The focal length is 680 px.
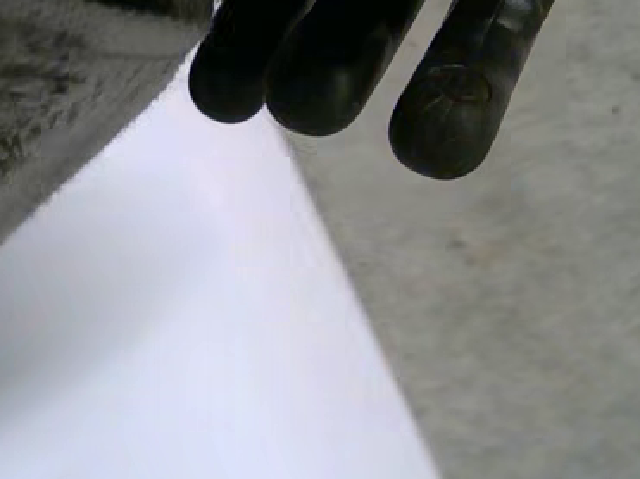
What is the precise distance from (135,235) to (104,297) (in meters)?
0.059

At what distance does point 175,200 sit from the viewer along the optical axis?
485 millimetres

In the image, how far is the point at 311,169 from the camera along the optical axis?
65.1cm

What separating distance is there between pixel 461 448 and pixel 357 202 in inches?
9.65

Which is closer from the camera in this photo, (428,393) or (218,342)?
(218,342)

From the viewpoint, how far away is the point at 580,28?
0.534m

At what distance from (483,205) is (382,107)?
0.121 meters

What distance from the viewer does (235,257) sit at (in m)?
0.518

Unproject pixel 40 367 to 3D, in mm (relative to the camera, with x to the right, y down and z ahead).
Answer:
(-138, 64, 328)

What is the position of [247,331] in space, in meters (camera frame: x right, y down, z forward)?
(-0.053, 0.066, 0.494)

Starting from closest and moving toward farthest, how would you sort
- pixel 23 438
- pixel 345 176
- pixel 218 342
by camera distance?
pixel 23 438 → pixel 218 342 → pixel 345 176

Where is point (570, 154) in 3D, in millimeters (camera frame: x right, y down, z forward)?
(196, -69, 562)

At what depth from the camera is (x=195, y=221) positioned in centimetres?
49.4

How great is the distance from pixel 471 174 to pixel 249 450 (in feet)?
0.976

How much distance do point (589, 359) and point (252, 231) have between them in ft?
0.970

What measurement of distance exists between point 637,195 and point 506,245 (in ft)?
0.347

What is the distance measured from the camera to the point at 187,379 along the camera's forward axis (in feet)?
1.371

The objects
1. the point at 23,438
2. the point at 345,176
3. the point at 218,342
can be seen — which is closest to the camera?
the point at 23,438

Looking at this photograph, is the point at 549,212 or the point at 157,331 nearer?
the point at 157,331

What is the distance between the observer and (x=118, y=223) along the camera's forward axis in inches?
16.63

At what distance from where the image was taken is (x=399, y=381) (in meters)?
0.668

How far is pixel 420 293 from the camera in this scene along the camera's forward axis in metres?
0.641

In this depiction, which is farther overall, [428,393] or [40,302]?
[428,393]
